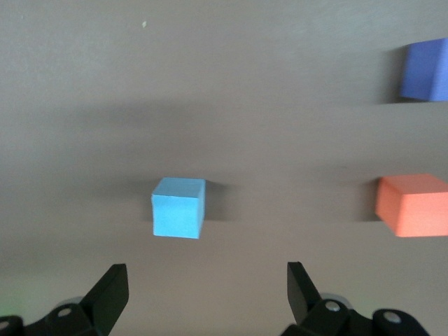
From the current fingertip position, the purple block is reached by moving 226 millimeters to the right, 150 millimeters up and 140 millimeters forward.
